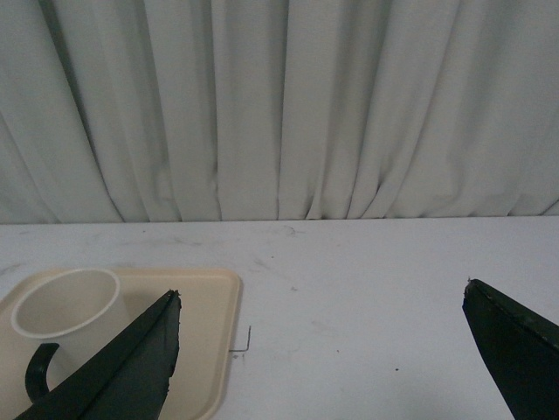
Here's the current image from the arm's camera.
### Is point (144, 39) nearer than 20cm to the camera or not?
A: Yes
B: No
B

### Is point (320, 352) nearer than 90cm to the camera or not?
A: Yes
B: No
A

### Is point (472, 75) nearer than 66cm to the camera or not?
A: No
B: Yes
B

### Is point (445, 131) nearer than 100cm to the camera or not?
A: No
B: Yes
B

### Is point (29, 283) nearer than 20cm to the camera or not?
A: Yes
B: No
B

